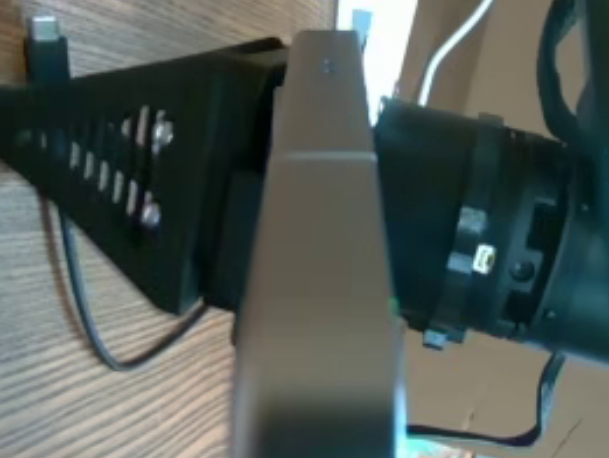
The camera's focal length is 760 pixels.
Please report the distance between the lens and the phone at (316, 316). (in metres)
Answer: 0.061 m
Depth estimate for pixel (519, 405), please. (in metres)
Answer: 0.926 m
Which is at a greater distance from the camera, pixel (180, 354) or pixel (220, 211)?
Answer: Pixel (180, 354)
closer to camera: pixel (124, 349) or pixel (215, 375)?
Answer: Pixel (124, 349)
